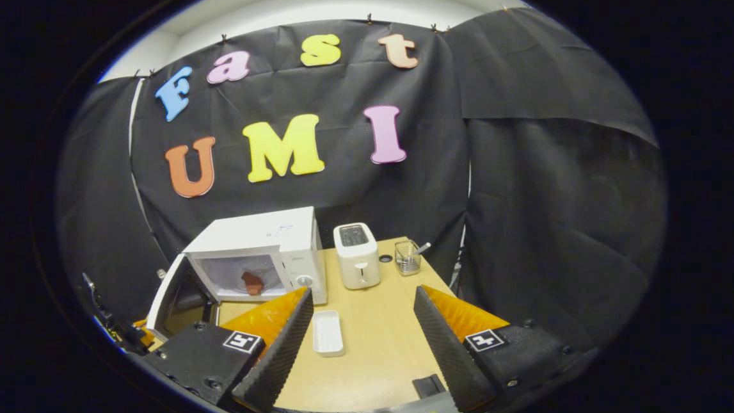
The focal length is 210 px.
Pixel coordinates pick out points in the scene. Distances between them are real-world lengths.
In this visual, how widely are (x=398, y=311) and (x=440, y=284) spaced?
187mm

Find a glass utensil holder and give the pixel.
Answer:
(406, 257)

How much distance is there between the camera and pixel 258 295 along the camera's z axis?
0.543 metres

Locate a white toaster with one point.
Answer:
(357, 264)

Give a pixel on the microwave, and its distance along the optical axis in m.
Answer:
(263, 241), 0.488 m

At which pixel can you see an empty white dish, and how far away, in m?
(328,333), 0.438 m

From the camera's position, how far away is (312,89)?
2.582 feet

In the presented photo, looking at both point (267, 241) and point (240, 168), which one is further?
point (240, 168)

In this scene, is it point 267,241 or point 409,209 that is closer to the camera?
point 267,241

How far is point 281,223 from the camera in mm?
607

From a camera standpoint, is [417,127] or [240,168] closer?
[240,168]

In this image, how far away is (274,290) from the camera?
1.861ft

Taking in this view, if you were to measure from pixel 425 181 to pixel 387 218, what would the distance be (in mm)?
284

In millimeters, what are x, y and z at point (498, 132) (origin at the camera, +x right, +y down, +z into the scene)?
(608, -387, 737)

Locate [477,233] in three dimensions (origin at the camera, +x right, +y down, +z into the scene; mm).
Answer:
(622, 166, 1026)

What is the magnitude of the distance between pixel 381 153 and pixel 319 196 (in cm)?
36.5

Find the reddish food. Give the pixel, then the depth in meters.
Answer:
(252, 282), 0.573 meters

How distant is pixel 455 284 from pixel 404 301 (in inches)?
40.61

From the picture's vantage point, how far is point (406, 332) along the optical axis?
443 mm

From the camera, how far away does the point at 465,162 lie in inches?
38.78

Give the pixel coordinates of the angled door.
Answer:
(169, 295)

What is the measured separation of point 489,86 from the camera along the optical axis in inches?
26.20

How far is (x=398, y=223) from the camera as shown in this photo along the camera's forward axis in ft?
3.425
